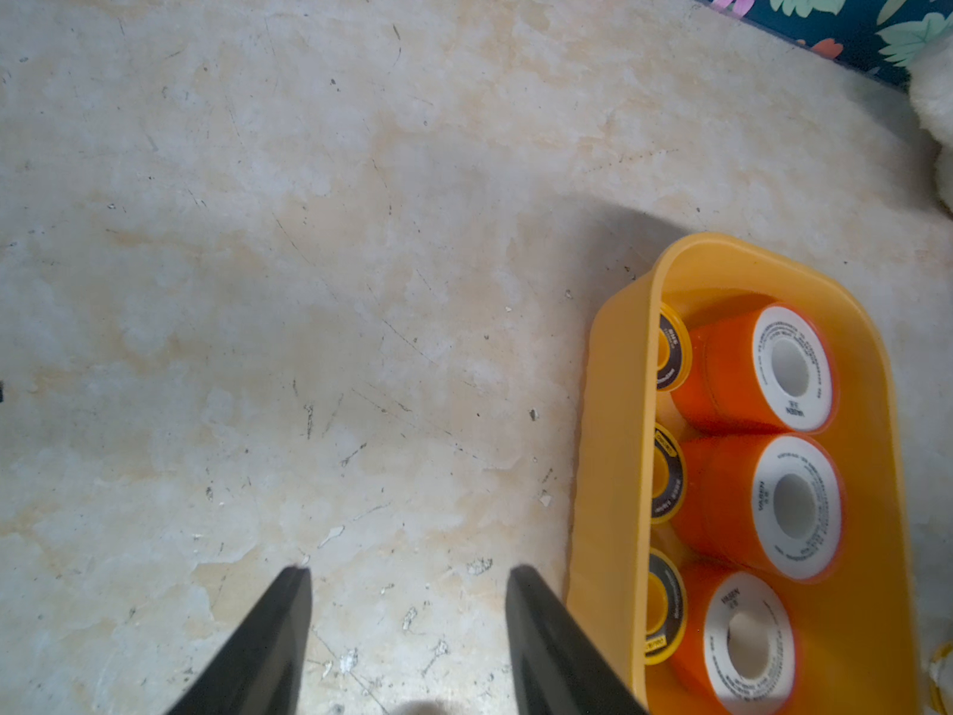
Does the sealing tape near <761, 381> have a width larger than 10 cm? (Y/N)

N.

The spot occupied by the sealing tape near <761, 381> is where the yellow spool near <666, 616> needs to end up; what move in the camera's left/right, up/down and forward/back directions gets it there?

5.7 cm right; 11.6 cm up; 0.8 cm forward.

